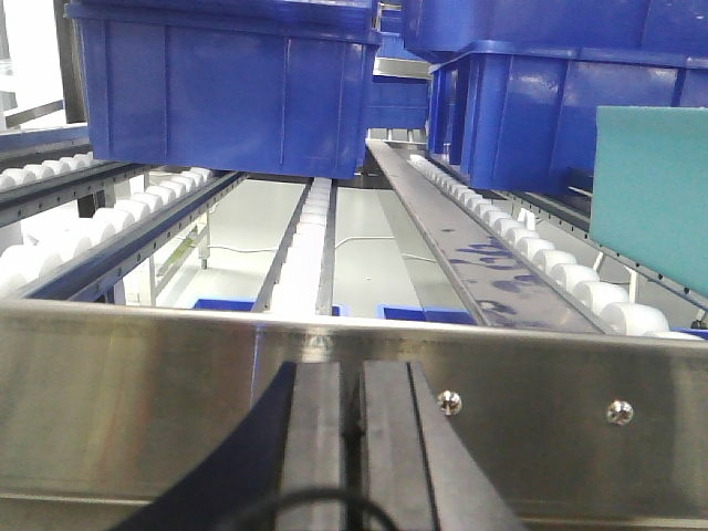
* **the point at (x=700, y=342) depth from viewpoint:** 19.1 cm
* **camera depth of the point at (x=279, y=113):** 61.9 cm
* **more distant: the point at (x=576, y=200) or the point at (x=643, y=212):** The point at (x=576, y=200)
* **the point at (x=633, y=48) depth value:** 64.8 cm
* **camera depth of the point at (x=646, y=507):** 20.0 cm
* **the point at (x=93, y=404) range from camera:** 18.4 cm
